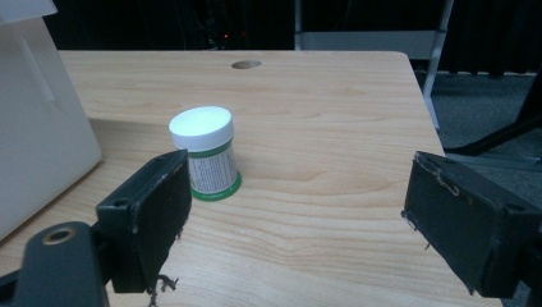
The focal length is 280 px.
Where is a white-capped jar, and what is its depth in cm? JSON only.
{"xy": [202, 125], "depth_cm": 17.2}
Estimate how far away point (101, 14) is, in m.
1.858
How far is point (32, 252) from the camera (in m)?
0.055
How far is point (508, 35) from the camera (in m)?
1.641
